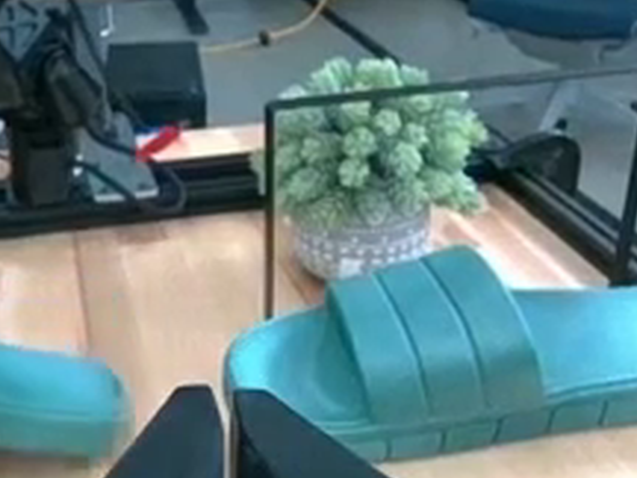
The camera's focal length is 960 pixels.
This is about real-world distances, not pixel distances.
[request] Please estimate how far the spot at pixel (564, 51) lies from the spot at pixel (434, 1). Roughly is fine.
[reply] Looks like 1.6 m.
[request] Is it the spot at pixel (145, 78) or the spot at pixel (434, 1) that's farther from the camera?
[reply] The spot at pixel (434, 1) sits farther back.
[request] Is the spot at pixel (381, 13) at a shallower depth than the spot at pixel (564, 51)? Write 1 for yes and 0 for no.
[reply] 0
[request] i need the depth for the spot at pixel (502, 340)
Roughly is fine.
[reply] Roughly 0.4 m.
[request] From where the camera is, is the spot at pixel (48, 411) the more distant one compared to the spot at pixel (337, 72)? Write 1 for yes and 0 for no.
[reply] 0
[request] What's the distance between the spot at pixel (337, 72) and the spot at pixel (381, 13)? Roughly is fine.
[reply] About 3.9 m.
